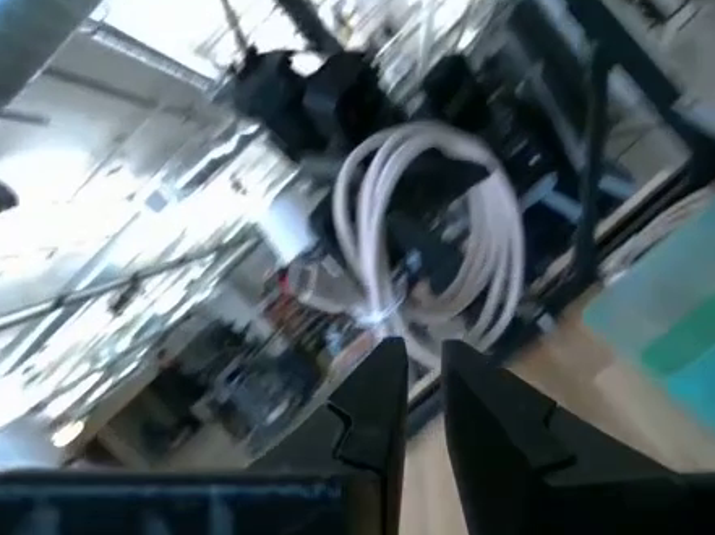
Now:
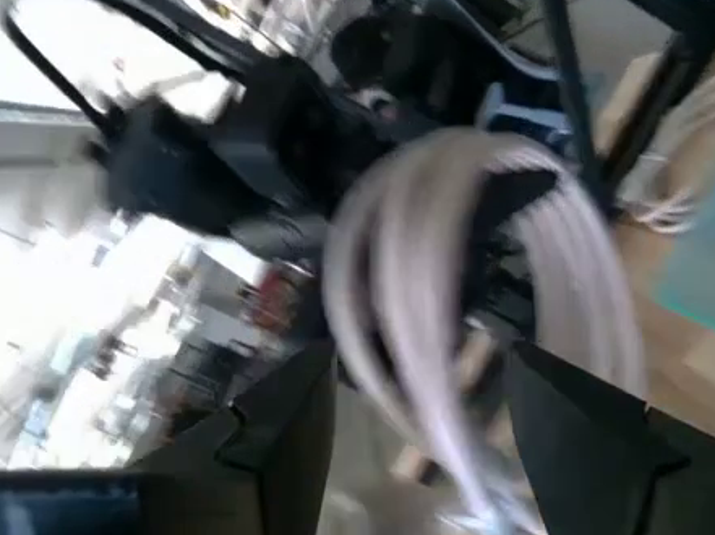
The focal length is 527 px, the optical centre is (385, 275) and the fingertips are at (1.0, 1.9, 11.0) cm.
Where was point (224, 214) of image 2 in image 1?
[298, 142]
